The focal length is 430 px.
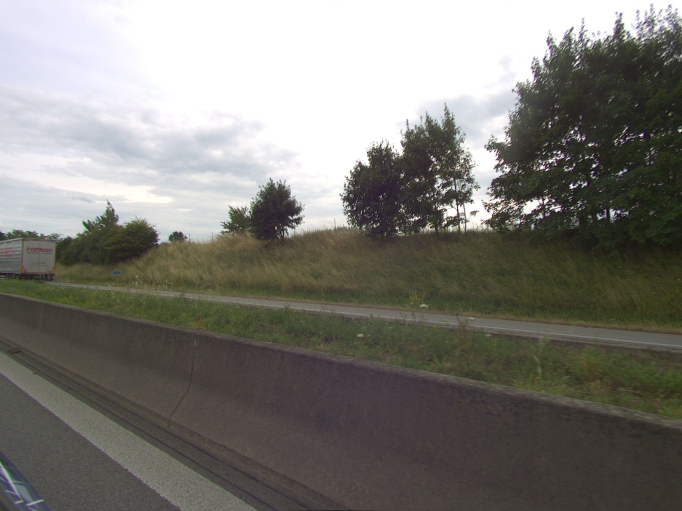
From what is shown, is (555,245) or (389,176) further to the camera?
(389,176)

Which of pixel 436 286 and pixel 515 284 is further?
pixel 436 286

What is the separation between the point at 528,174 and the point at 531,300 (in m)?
7.29

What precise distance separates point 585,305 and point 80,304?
54.7 feet

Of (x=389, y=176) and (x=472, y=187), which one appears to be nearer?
(x=472, y=187)

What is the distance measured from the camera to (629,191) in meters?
17.2

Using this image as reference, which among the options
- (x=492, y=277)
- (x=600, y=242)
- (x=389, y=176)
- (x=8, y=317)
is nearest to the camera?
(x=8, y=317)

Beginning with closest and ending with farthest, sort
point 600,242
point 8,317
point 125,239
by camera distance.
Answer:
point 8,317 < point 600,242 < point 125,239

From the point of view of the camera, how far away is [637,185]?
671 inches

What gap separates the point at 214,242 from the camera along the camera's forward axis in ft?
147

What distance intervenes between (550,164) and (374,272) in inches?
429

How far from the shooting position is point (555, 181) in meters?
18.9

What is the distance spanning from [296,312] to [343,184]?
13.8 meters

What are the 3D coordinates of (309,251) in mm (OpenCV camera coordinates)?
(-2405, -333, 32449)

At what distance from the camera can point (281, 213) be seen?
35.0 m

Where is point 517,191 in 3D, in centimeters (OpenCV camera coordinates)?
(859, -301, 2072)

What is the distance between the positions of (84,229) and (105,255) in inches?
691

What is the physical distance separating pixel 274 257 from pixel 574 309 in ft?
76.2

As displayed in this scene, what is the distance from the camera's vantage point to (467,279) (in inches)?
838

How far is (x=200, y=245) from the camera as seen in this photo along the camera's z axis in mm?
44585

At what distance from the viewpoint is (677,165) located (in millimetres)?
16353

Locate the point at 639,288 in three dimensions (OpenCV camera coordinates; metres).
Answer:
(11.46, 1.25, 16.43)

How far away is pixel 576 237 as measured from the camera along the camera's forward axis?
20.4 meters
